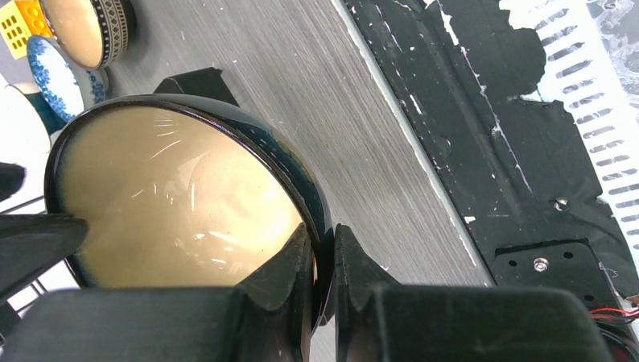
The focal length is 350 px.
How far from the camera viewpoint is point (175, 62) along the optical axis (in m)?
0.409

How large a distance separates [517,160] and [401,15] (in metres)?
0.135

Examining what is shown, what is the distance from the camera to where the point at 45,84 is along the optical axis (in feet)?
1.654

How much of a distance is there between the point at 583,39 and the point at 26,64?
0.801 metres

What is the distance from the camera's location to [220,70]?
1.226 ft

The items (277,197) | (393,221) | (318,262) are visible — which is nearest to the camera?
(318,262)

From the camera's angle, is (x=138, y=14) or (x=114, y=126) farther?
(x=138, y=14)

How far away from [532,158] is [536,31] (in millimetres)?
85

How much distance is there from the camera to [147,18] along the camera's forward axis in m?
0.402

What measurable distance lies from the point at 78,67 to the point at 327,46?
0.342 metres

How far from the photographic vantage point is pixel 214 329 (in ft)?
0.103

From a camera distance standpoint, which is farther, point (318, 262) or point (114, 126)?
point (114, 126)

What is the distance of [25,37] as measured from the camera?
1.651ft

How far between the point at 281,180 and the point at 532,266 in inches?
10.27

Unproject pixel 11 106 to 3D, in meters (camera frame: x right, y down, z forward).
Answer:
(-0.499, -0.120, 0.571)

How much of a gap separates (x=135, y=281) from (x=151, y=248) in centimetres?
1.8

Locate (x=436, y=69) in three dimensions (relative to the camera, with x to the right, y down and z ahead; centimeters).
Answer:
(8.7, -8.2, 25.6)

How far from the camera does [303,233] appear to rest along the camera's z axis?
0.393ft

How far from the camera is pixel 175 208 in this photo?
174 millimetres

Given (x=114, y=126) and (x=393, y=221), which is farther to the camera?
(x=393, y=221)

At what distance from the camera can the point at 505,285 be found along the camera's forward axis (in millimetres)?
298

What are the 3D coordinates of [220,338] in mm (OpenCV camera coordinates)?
(-9, 14, 31)

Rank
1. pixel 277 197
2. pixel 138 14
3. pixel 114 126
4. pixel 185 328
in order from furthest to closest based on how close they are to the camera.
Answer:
pixel 138 14 > pixel 277 197 > pixel 114 126 > pixel 185 328
